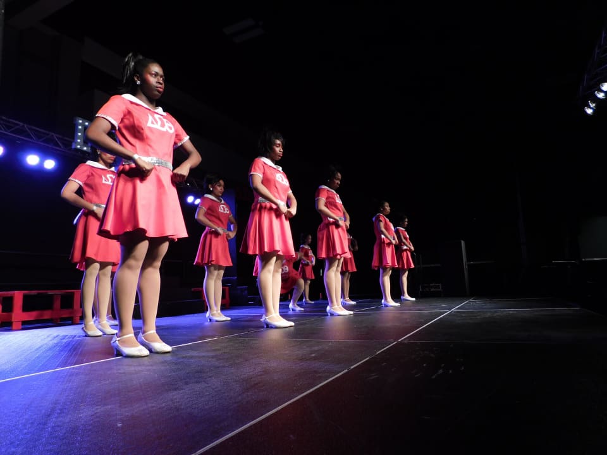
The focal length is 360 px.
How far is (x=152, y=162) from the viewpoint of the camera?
65.1 inches

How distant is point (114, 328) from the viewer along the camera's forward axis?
9.95ft

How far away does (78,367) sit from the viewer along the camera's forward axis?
1.32 meters

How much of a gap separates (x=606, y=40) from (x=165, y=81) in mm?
6792

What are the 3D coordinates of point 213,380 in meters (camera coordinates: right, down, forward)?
(-0.26, 0.44, 1.03)

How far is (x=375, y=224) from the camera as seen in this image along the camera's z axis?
507 centimetres

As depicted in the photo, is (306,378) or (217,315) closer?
(306,378)

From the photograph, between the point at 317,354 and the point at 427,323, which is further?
the point at 427,323

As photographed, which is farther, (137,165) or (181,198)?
(181,198)

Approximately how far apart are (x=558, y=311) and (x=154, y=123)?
2878mm

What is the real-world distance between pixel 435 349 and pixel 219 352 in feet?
2.85

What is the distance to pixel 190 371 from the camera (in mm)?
1152

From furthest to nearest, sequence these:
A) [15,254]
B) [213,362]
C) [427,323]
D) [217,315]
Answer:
1. [15,254]
2. [217,315]
3. [427,323]
4. [213,362]

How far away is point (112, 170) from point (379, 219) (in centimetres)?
337

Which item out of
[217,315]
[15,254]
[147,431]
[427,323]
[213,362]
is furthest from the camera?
[15,254]

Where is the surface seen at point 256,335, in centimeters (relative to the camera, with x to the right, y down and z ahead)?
(-27, 61, 204)

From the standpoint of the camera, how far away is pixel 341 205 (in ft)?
12.4

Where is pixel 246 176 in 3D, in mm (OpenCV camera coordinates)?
(-1488, -1339, 9461)

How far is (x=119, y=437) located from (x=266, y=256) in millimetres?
1959

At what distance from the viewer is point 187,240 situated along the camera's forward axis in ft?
32.4

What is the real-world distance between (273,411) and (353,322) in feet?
6.15

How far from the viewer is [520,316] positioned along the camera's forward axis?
2.33 meters

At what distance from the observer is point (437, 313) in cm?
294
